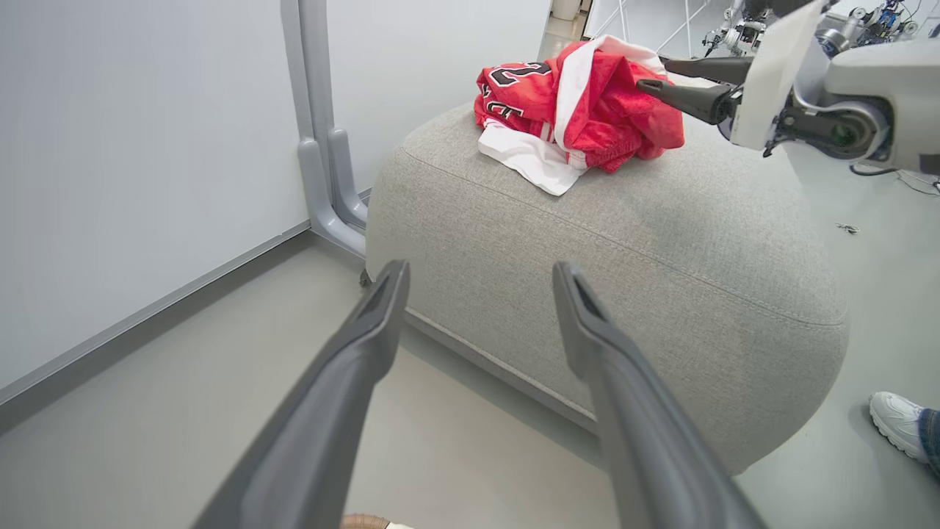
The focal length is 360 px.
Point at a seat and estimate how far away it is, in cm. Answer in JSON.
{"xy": [624, 256], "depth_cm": 34.7}
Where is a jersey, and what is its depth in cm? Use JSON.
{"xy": [513, 81], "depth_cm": 42.0}
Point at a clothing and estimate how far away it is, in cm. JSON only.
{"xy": [587, 110], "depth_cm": 35.0}
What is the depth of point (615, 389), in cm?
7.0
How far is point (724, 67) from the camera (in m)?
0.302
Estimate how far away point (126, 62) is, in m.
0.369
